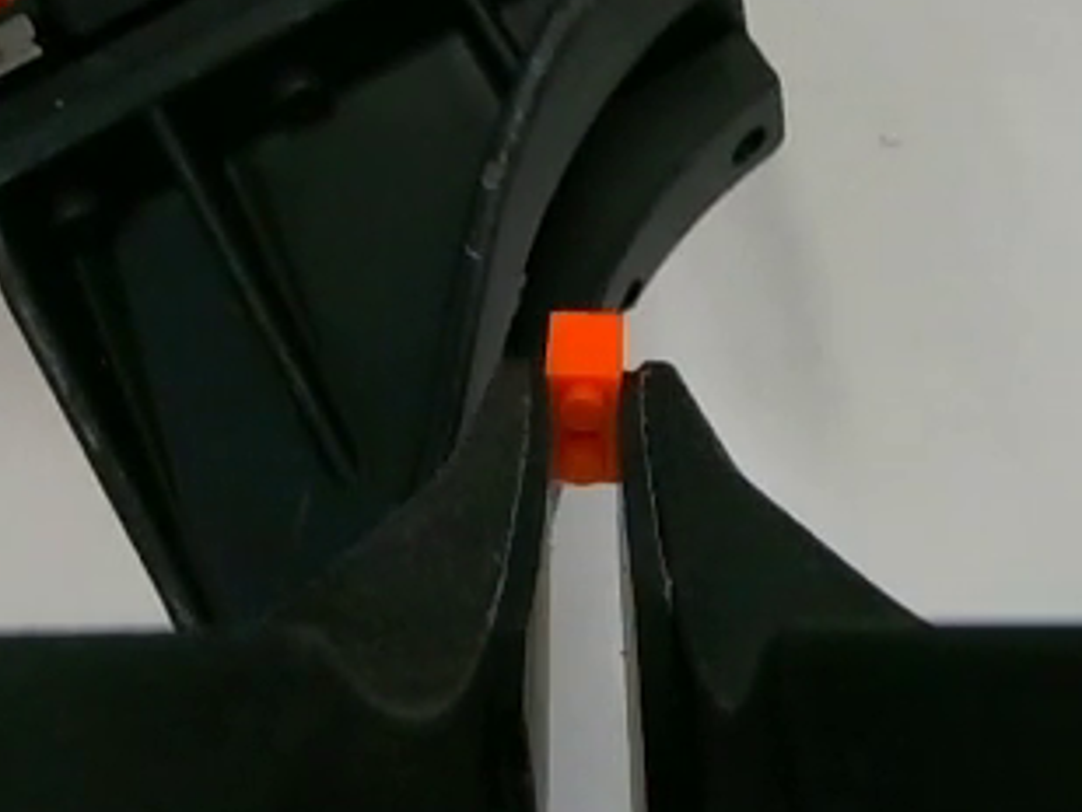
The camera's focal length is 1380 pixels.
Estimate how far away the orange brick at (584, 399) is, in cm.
13.7
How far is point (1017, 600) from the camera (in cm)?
40.0
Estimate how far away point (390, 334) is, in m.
0.158
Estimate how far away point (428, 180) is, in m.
0.163
